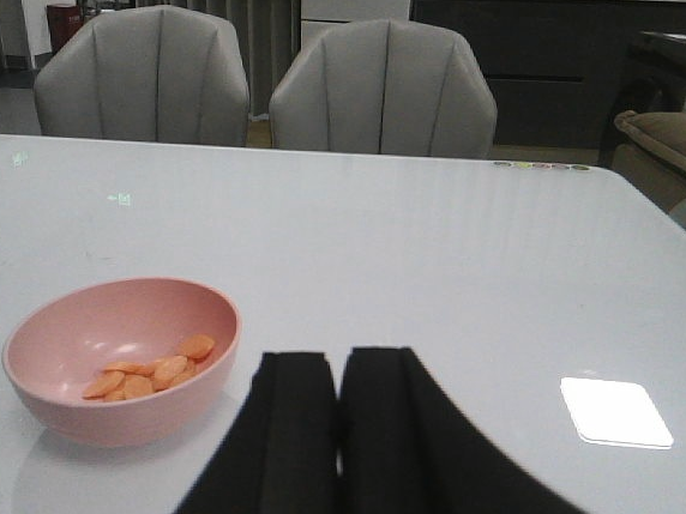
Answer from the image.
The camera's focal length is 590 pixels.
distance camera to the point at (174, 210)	676 millimeters
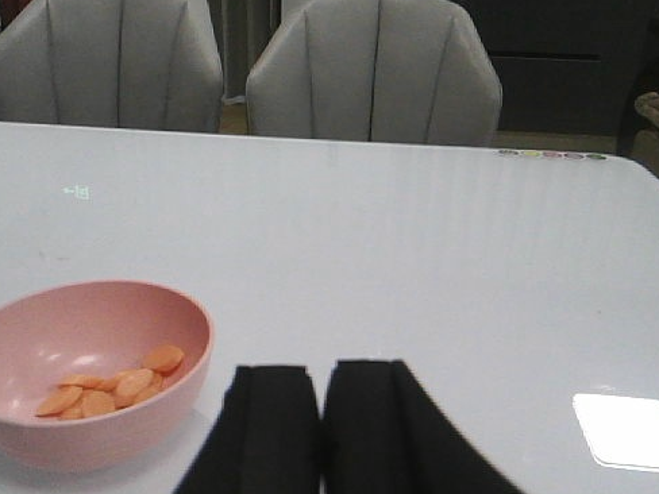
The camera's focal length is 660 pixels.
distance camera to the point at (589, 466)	372 millimeters
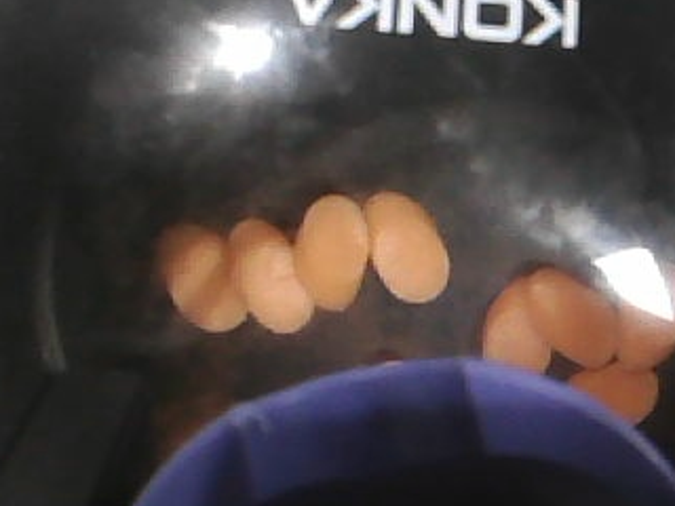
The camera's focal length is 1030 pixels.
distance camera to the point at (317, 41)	228 millimeters
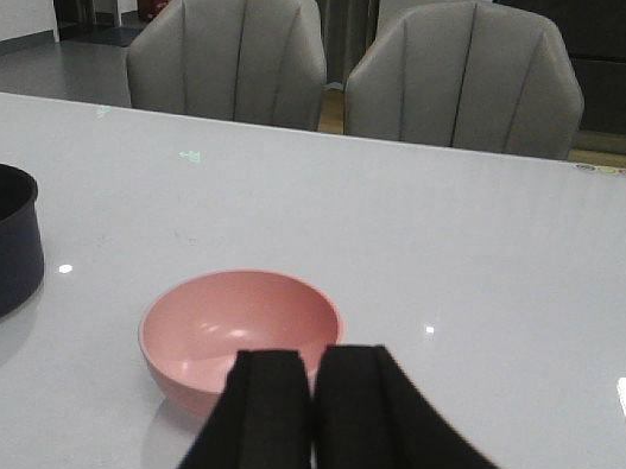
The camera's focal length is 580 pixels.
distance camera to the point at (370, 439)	82 millimeters
